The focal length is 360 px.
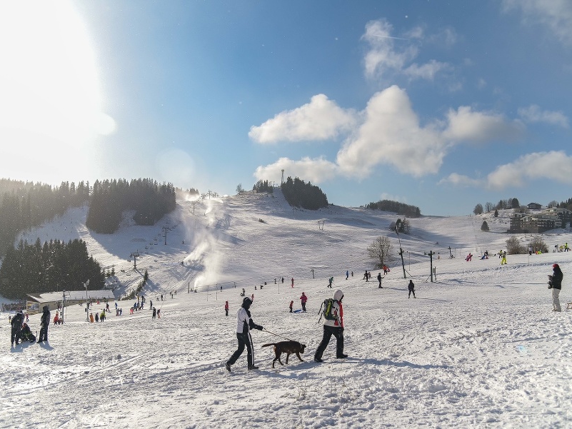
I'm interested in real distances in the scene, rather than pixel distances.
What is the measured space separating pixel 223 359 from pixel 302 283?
138ft

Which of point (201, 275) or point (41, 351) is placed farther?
point (201, 275)

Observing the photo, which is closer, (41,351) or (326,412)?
(326,412)

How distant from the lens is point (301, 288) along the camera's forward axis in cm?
4609

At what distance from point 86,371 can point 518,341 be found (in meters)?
11.3

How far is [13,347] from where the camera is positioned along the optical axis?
1450 centimetres

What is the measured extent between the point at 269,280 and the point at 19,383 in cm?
5262

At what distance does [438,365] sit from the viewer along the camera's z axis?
24.6 ft

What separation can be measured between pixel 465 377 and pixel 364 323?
8.48 metres

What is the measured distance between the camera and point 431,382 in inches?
255

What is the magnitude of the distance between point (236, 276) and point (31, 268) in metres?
45.9

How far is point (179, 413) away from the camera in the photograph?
5693 millimetres

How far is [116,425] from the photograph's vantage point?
5.44 m

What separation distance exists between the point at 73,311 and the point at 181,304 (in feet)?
55.0

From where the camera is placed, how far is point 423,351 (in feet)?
29.0

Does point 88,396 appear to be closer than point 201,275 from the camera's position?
Yes

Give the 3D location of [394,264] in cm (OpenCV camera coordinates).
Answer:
(2244, 1049, 7558)

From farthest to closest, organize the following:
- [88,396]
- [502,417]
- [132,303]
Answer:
[132,303] > [88,396] > [502,417]

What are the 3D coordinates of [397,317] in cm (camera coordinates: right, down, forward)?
(490, 457, 1608)

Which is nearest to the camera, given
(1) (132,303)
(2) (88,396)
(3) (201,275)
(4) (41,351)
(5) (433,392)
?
(5) (433,392)

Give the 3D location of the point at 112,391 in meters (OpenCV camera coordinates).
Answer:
(-3.79, 3.87, 7.70)

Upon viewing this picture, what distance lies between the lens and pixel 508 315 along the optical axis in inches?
520

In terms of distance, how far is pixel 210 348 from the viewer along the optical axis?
1194 cm
